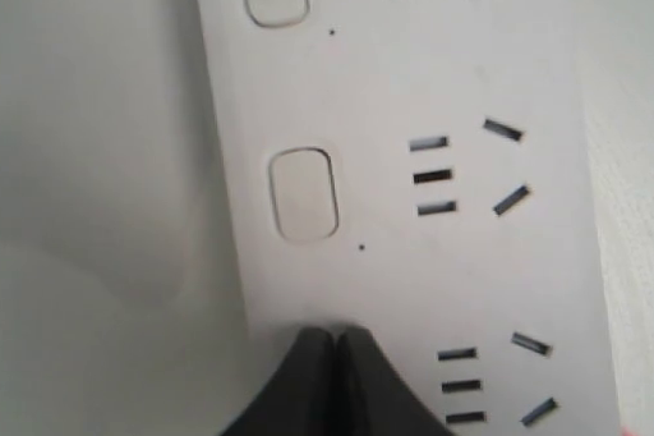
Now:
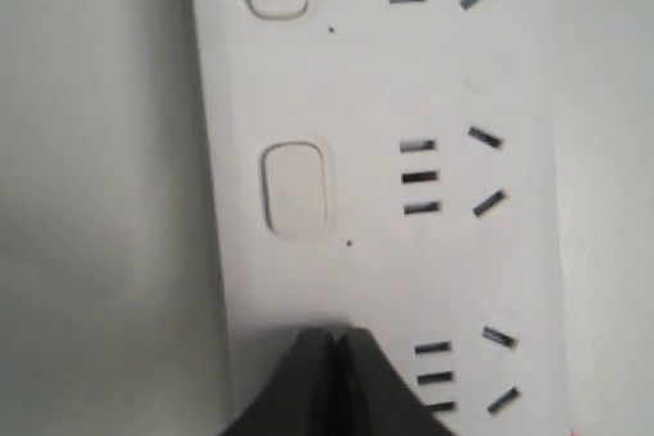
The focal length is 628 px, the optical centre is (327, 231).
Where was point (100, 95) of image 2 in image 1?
[102, 82]
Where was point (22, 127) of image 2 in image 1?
[32, 120]
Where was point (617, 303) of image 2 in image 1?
out of view
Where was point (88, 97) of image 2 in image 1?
[91, 86]
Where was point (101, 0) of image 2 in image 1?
out of view
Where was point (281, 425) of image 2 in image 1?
on the gripper
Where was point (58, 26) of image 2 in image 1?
[58, 16]
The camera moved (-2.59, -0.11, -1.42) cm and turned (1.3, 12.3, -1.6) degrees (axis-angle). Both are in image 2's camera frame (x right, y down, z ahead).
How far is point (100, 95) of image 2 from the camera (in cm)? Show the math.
Match in image 1: (102, 82)
Lens distortion: small
With the camera's turn undone = (102, 82) rotated by (-1.3, -12.3, 1.6) degrees = (-59, 73)
Parallax in x = -59 − 100 = -159 px
Pixels from centre = -59 − 327 = -386 px
Depth = (focal length × move right − pixels from centre × move ahead) ÷ parallax = (628 × (-2.59) − (-386) × (-1.42)) ÷ (-159) = (-1626.52 − 548.12) ÷ (-159) = -2174.64 ÷ (-159) = 13.7 cm
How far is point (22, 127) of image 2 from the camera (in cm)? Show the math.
Match in image 1: (32, 120)
Lens distortion: small
With the camera's turn undone = (32, 120) rotated by (-1.3, -12.3, 1.6) degrees = (-149, 109)
Parallax in x = -149 − 22 = -171 px
Pixels from centre = -149 − 327 = -476 px
Depth = (focal length × move right − pixels from centre × move ahead) ÷ parallax = (628 × (-2.59) − (-476) × (-1.42)) ÷ (-171) = (-1626.52 − 675.92) ÷ (-171) = -2302.44 ÷ (-171) = 13.5 cm
